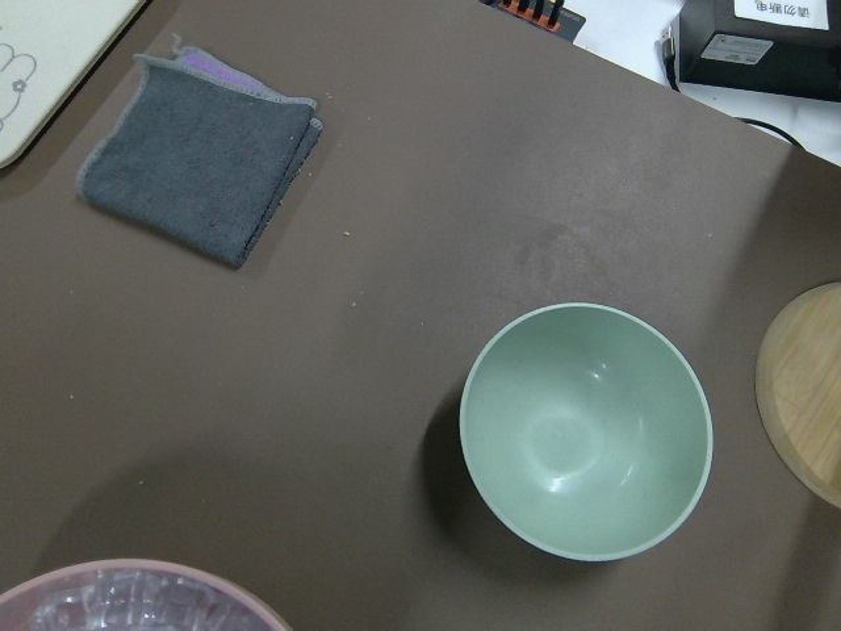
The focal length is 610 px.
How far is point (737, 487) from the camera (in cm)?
37.0
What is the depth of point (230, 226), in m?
0.392
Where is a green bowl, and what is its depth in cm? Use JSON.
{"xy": [588, 426], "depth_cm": 36.7}
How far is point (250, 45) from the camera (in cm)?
44.4
